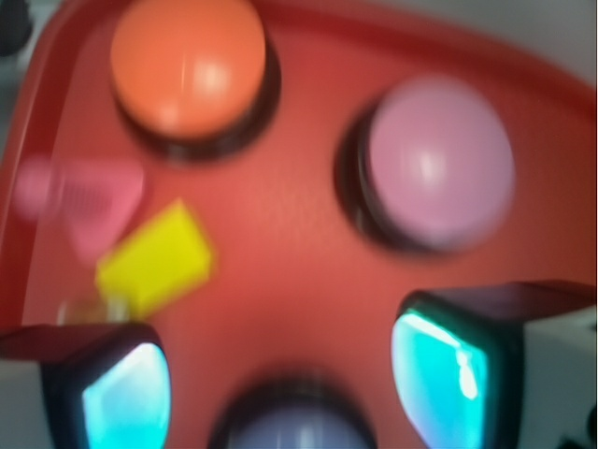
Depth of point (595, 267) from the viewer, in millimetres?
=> 180 millimetres
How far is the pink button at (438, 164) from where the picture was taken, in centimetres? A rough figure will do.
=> 14 centimetres
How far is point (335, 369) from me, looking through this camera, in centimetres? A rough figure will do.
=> 17 centimetres
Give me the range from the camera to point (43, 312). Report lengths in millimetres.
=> 158 millimetres
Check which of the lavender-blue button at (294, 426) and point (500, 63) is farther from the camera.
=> Point (500, 63)
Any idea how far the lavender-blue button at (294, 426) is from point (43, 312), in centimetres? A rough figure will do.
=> 14 centimetres
